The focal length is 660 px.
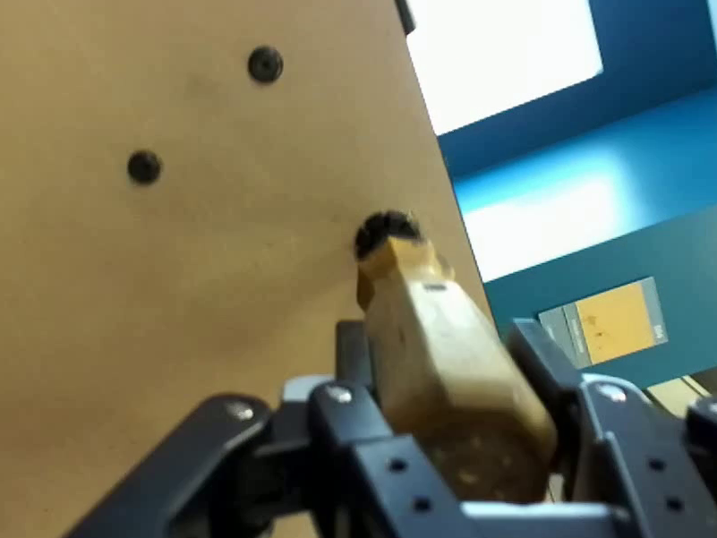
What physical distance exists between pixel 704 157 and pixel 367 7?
274.6cm

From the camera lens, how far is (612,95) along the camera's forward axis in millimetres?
3580

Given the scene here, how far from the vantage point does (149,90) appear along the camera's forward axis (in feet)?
0.896

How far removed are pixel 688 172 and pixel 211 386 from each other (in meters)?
2.634

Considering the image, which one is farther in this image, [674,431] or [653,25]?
[653,25]

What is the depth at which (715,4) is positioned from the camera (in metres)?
3.353

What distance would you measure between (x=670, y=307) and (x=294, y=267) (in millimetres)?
2336

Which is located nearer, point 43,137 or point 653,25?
point 43,137

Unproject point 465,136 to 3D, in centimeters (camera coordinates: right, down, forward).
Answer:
(57.4, -72.1, 365.0)

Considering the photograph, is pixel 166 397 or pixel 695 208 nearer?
pixel 166 397

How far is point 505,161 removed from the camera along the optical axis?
3.692 m

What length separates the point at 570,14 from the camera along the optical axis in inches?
135.34

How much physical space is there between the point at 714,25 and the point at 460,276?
3767 millimetres

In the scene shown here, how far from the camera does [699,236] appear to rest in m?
2.267

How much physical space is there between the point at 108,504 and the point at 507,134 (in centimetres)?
374.1

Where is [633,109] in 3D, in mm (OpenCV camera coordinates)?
(1444, -840, 3602)

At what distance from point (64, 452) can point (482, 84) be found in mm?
3492

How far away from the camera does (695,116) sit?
125.76 inches

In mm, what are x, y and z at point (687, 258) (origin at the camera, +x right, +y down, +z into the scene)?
(1104, -34, 2293)

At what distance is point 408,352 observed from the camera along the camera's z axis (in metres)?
0.140

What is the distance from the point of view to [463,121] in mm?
3604

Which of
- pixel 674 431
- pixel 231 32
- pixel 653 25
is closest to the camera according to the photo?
pixel 674 431

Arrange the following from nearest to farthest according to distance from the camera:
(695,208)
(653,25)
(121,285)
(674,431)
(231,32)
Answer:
(674,431), (231,32), (121,285), (695,208), (653,25)
